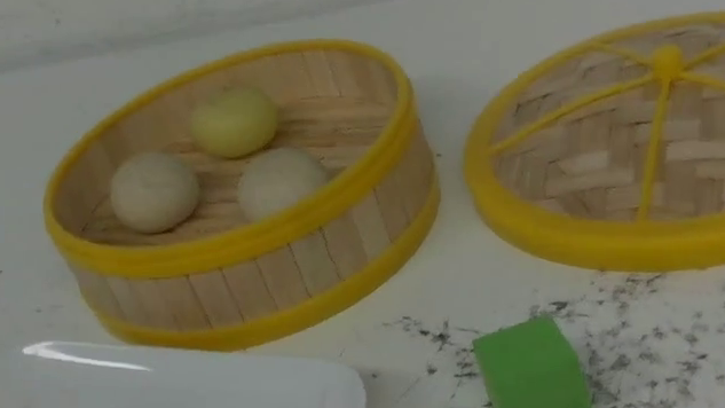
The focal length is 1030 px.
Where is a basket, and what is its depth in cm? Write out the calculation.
Position in the image: (238, 281)
Edge pixels: (69, 269), (423, 132)
Size in pixels = sqrt((423 - 69)**2 + (269 - 132)**2) = 380 px
True size ~ 18.3 cm
Depth = focal length * true size / size in pixels = 1030 * 18.3 / 380 = 49.6 cm
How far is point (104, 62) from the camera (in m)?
0.823
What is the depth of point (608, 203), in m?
0.450
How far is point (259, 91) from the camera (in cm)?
58.2
